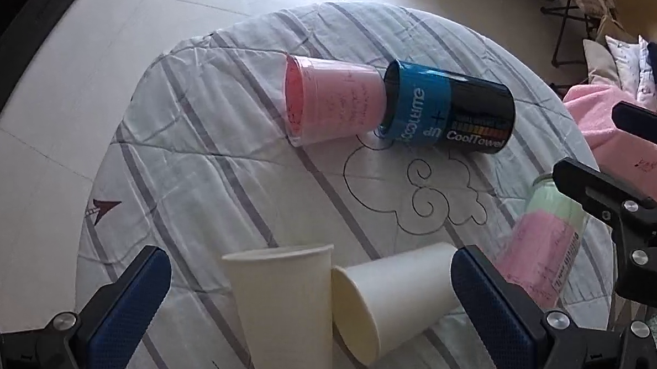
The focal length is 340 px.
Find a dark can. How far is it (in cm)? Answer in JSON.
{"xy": [434, 107], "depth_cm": 24.2}
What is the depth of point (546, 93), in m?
0.330
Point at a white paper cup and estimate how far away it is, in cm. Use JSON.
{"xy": [280, 286], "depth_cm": 18.4}
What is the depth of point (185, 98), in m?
0.288
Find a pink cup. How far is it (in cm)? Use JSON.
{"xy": [332, 99], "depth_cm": 24.1}
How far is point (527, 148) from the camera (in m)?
0.300
